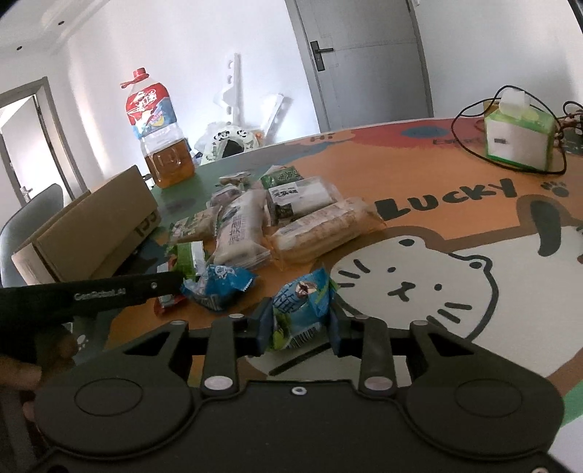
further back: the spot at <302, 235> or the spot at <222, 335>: spot at <302, 235>
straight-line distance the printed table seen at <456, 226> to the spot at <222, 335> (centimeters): 21
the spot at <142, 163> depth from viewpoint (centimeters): 215
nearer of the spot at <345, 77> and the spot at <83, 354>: spot at <83, 354>
